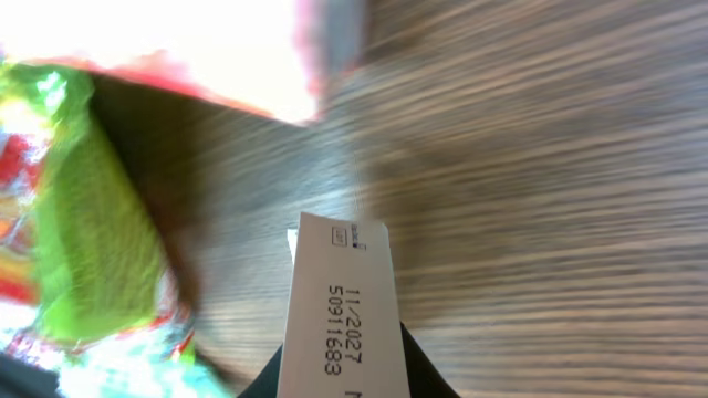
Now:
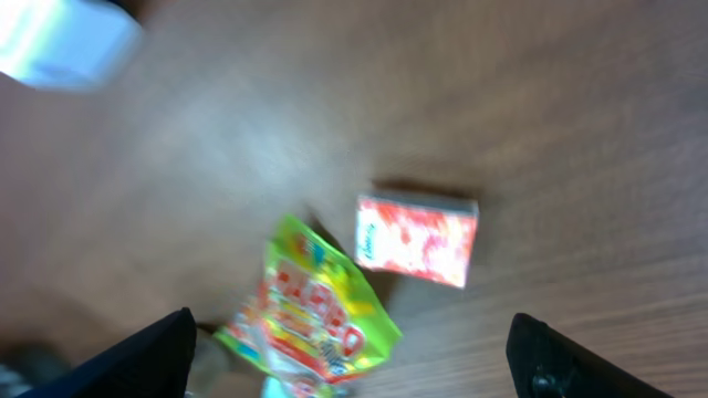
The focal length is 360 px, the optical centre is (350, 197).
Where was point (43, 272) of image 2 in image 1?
out of view
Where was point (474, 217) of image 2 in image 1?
out of view
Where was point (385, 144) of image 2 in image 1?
out of view
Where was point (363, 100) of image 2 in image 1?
out of view
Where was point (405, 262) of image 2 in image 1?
[78, 13]
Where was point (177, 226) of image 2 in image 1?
out of view
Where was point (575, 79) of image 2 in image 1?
out of view
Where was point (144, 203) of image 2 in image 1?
out of view
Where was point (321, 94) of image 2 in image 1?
out of view
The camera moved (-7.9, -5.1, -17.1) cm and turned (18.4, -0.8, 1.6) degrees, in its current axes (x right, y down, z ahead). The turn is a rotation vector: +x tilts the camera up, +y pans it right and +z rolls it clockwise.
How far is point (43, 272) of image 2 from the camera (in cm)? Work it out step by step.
Same point in image 1: out of view, so can't triangulate
Estimated depth ~ 43.5 cm
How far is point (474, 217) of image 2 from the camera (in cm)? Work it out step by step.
Same point in image 1: out of view, so can't triangulate
Estimated depth ~ 21.7 cm
